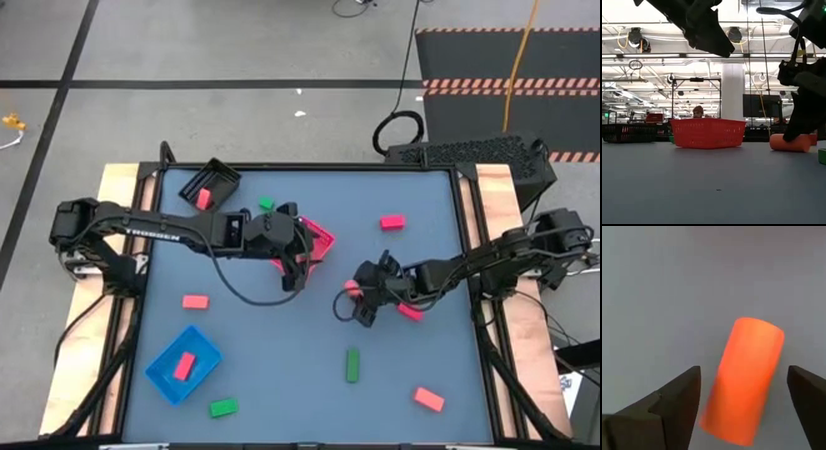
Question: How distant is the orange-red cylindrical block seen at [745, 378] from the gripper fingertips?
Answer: 1.2 cm

